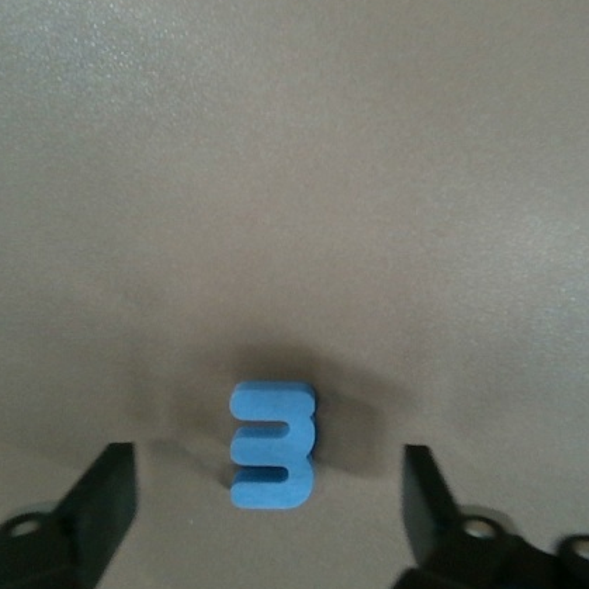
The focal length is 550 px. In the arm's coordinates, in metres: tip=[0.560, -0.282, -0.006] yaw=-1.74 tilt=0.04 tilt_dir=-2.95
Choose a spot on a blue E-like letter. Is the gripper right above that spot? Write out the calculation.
Blue E-like letter: at (274, 478)
Going straight down, the gripper lands at: (268, 483)
Gap right in the picture: about 0.002 m
Gap up in the picture: about 0.004 m
Picture right, in the arm's axes = (cos(yaw), sin(yaw)) = (cos(-1.74), sin(-1.74)) = (-0.168, -0.986)
Picture up, in the arm's axes = (-sin(yaw), cos(yaw)) = (0.986, -0.168)
Move = gap right * picture right + gap up * picture up = 0.002 * (-0.168, -0.986) + 0.004 * (0.986, -0.168) = (0.004, -0.003) m
Target = tip + move = (0.560, -0.282) + (0.004, -0.003) = (0.564, -0.285) m
Length of the move = sqrt(0.004^2 + (-0.003)^2) = 0.005 m
Lined up (within 0.02 m)? 0.005 < 0.02, so yes
